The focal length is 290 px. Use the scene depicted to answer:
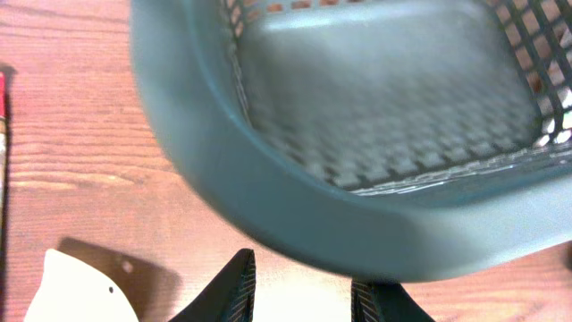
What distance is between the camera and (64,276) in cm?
28.2

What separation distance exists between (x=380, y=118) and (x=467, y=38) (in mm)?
179

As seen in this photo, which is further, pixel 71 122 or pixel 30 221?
pixel 71 122

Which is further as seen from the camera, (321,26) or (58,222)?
(321,26)

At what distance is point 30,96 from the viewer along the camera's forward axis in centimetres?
33.7

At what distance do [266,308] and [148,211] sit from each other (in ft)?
0.552

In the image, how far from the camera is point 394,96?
0.361 meters

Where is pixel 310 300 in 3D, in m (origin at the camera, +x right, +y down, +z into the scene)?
(0.025, 0.154, 0.321)

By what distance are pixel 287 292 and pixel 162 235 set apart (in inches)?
5.96

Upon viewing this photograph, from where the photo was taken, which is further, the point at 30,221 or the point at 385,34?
the point at 385,34

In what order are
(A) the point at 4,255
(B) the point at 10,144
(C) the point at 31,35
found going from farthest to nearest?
(C) the point at 31,35
(B) the point at 10,144
(A) the point at 4,255

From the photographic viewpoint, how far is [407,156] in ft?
1.133

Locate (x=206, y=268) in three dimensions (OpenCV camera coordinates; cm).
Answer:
(-9.0, 11.7, 31.6)

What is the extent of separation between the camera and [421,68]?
37.3 centimetres

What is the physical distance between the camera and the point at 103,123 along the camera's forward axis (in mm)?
340

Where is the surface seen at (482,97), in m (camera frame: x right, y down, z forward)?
(0.252, -0.082, 0.373)

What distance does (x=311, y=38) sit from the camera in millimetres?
362

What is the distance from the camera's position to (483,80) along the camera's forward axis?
37.9 centimetres

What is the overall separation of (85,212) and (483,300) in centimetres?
46.9

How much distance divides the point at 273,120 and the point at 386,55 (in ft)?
0.566

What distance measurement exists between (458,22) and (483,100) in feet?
0.378

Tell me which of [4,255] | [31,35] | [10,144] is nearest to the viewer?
[4,255]

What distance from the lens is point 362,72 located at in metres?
0.361
